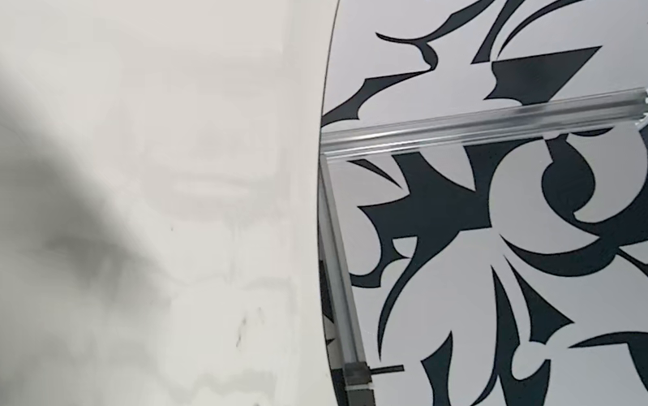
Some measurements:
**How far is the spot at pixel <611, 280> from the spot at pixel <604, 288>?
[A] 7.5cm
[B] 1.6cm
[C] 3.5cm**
[B]

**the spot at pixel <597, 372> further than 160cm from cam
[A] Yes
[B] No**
[B]

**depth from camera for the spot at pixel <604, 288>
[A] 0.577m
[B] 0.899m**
[B]

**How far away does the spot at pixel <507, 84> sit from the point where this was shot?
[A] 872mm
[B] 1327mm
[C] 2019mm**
[A]

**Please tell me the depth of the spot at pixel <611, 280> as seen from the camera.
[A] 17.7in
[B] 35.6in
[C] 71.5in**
[B]

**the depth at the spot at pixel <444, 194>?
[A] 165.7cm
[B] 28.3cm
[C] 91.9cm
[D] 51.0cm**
[C]

